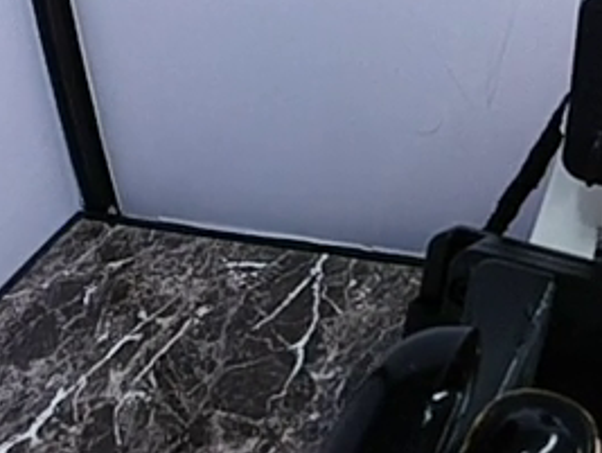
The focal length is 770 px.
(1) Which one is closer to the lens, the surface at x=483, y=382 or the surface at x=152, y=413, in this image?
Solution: the surface at x=483, y=382
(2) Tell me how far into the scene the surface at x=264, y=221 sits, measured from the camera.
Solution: approx. 851 mm
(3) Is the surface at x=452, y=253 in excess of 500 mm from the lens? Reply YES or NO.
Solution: NO
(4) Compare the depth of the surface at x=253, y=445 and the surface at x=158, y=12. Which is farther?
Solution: the surface at x=158, y=12
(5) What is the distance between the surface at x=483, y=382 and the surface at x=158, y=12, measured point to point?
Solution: approx. 683 mm
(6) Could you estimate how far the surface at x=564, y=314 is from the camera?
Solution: approx. 177 mm
